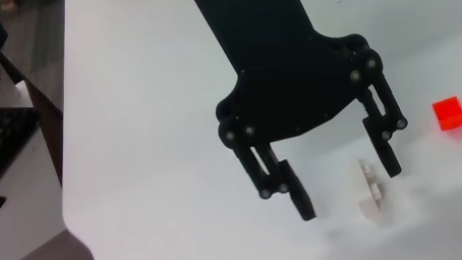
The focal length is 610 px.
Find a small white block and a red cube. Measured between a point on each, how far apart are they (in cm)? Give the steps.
Small white block: pixel (372, 192), depth ≈ 35.3 cm
Red cube: pixel (447, 113), depth ≈ 36.8 cm
Gap in the image plane ≈ 6.3 cm
Depth gap = 36.8 - 35.3 = 1.5 cm
Total distance = sqrt(gap in the image plane^2 + depth gap^2) = sqrt(6.3^2 + 1.5^2) = 6.5 cm
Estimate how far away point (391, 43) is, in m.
0.448
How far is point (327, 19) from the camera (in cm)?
49.4
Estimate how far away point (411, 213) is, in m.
0.347
